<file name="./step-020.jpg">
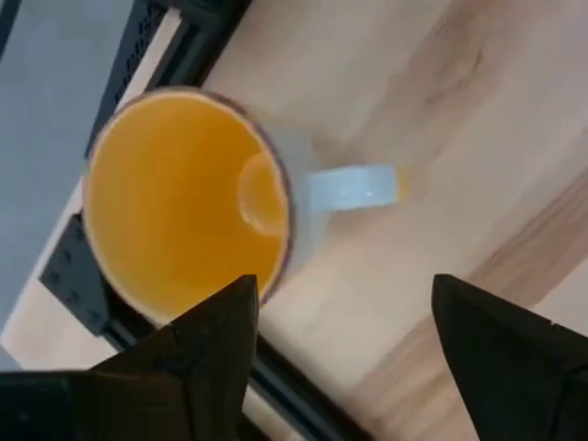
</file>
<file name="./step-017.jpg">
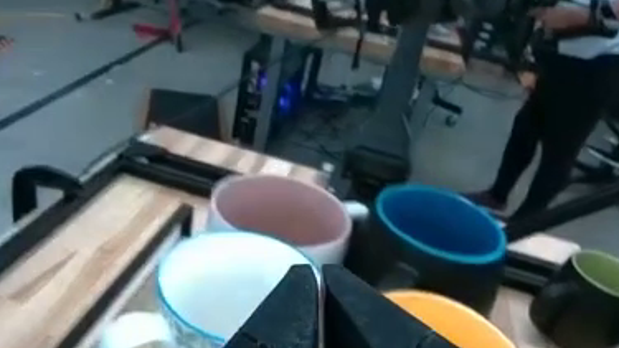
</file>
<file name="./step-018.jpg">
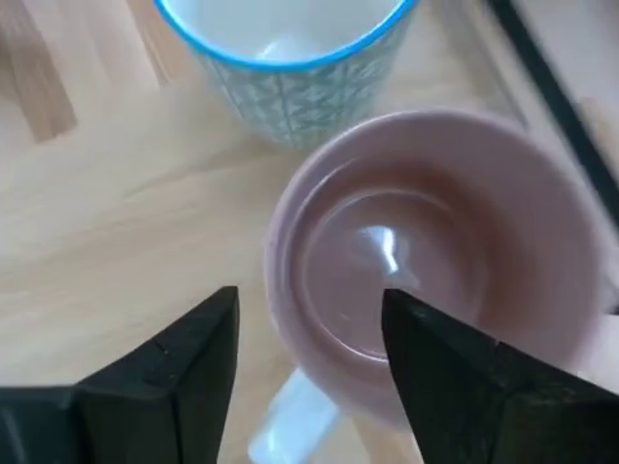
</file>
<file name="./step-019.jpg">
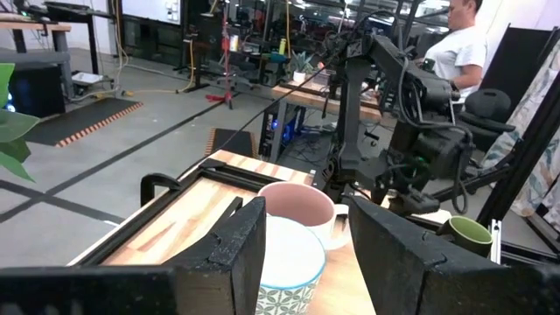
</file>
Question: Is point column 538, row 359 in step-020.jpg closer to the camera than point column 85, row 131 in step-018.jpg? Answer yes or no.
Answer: Yes

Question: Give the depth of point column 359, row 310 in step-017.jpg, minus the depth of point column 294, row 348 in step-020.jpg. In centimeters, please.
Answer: -17 cm

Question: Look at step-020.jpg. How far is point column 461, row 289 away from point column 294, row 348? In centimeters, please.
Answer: Approx. 17 cm

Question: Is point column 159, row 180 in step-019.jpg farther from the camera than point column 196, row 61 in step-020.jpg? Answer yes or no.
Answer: Yes

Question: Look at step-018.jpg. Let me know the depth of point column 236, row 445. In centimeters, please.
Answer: Approx. 20 cm

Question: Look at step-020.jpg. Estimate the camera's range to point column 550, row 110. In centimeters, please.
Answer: Approx. 19 cm

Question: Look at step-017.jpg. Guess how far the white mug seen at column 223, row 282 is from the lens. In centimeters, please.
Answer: Approx. 26 cm

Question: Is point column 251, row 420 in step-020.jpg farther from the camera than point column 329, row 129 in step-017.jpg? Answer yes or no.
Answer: No

